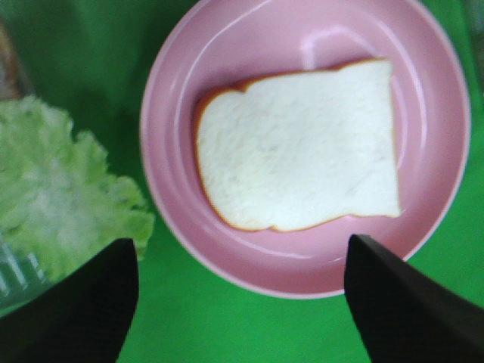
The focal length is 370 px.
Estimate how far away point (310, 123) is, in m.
0.224
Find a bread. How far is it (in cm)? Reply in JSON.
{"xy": [295, 147], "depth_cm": 22.6}
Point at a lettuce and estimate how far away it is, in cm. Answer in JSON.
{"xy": [64, 207], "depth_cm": 18.0}
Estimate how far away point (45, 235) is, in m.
0.199
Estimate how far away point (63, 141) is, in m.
0.162
